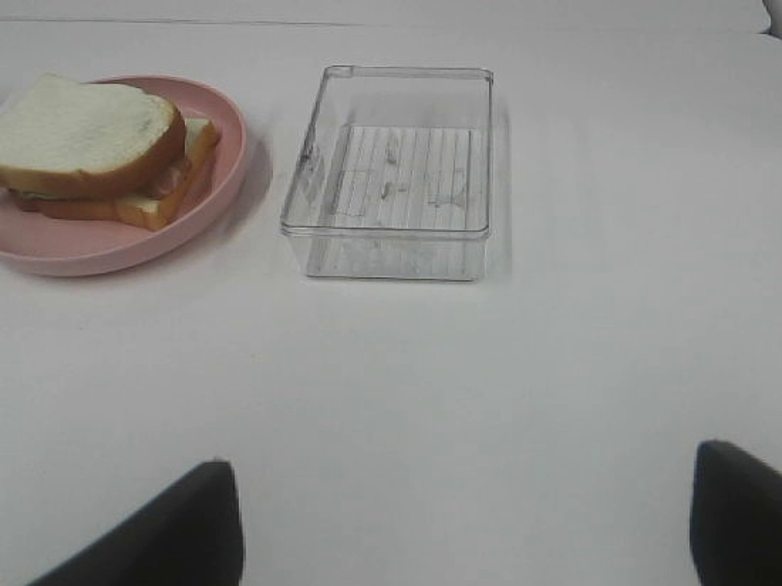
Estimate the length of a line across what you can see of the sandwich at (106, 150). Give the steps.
Actual size ≈ 10.1 cm
Endpoints: (97, 218), (115, 84)
Size in the image = √((115 - 97)² + (218 - 84)²) = 135 px
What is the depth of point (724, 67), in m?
0.638
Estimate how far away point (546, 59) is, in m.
0.650
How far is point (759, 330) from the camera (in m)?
0.448
